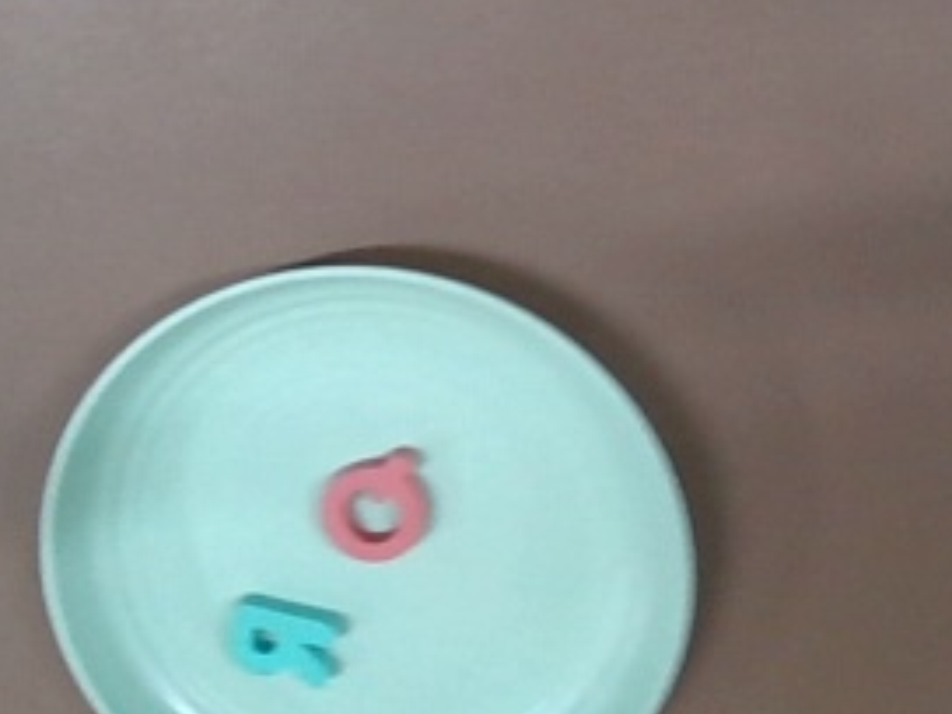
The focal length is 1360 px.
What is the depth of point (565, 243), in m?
0.411
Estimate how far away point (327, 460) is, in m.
0.428
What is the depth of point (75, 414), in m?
0.399
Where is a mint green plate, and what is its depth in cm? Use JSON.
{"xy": [533, 680], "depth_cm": 44.4}
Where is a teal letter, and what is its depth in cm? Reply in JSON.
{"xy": [288, 642], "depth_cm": 43.8}
